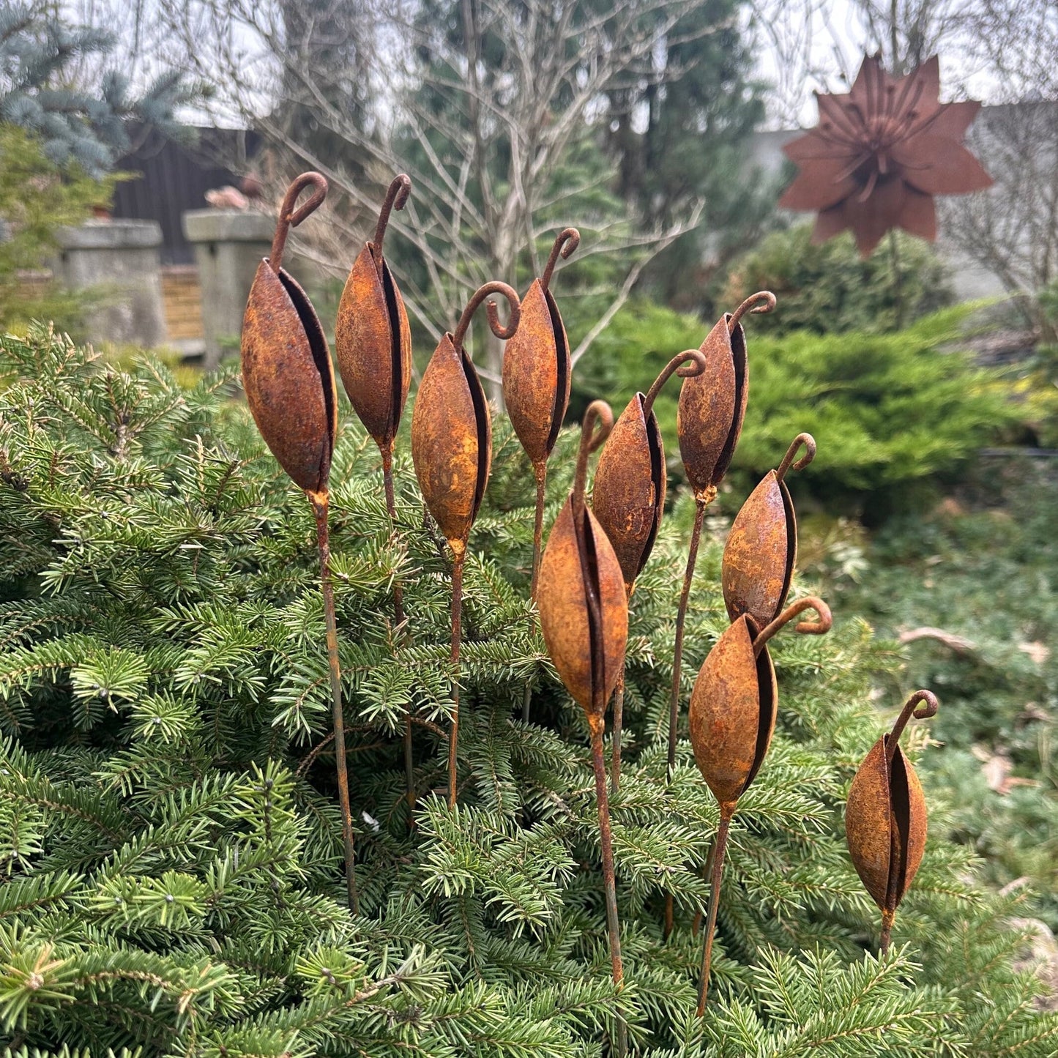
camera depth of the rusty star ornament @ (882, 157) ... 174 centimetres
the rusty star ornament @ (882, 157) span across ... 35 centimetres
